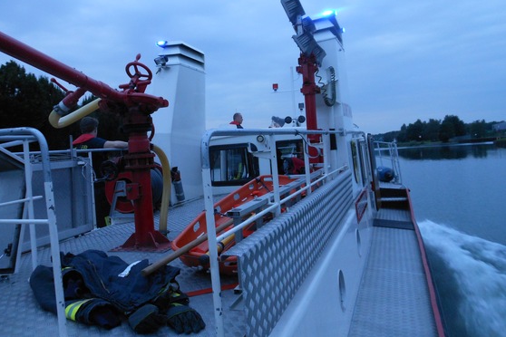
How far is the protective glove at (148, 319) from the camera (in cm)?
206.6
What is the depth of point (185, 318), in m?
2.096
